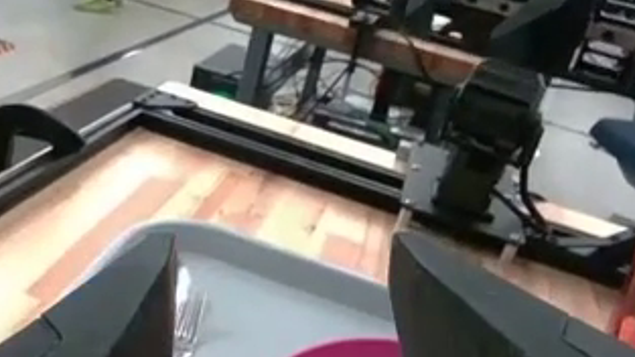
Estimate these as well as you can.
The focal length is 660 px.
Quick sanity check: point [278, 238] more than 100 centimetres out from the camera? nope
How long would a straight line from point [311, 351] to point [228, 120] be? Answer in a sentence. The distance from point [311, 351] to point [228, 120] is 41.6 centimetres.
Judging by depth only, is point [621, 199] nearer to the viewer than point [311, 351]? nope
